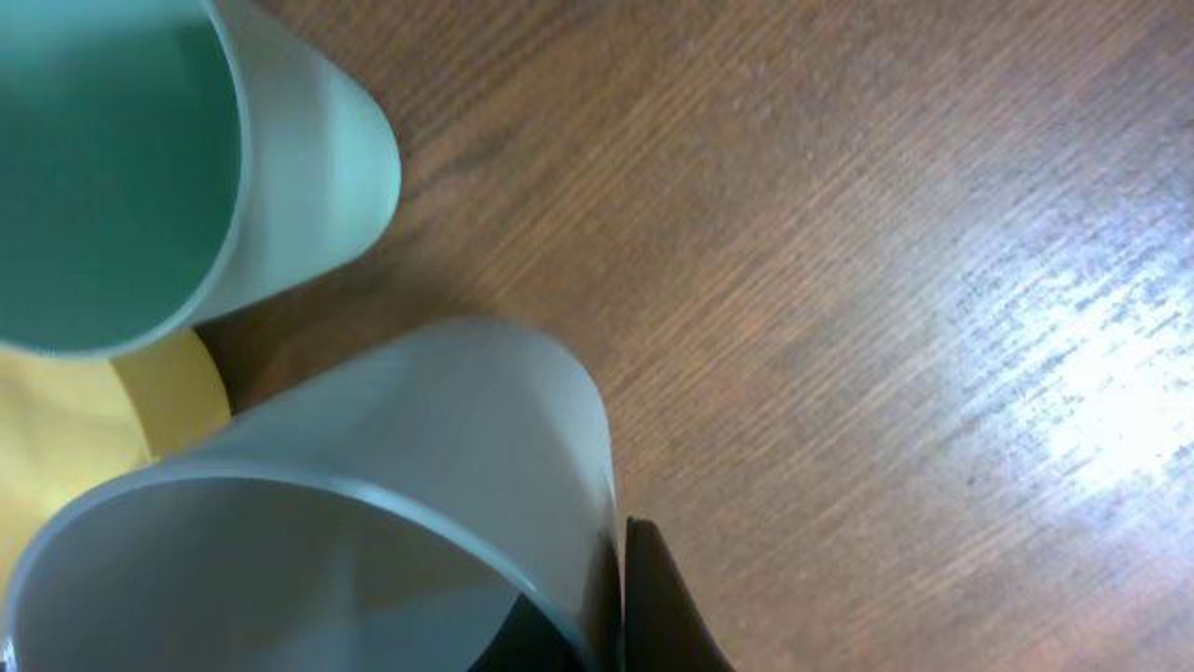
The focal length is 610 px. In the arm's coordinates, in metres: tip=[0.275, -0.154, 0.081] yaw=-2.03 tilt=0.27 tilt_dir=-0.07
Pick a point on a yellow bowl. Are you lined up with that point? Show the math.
Yellow bowl: at (101, 413)
Spot straight below the gripper: (625, 396)
Error right in the image ≈ -0.177 m
Error up in the image ≈ -0.012 m
Image right, in the arm's axes = (cos(yaw), sin(yaw)) = (cos(-2.03), sin(-2.03)) = (-0.443, -0.896)
Image up, in the arm's axes = (-sin(yaw), cos(yaw)) = (0.896, -0.443)
Move = error right × image right + error up × image up = -0.177 × (-0.443, -0.896) + (-0.012) × (0.896, -0.443) = (0.068, 0.164) m
New position = tip + move = (0.275, -0.154) + (0.068, 0.164) = (0.343, 0.010) m
Length of the move = √(0.068² + 0.164²) = 0.178 m
Lined up (within 0.02 m)? 0.178 ≥ 0.02, so no
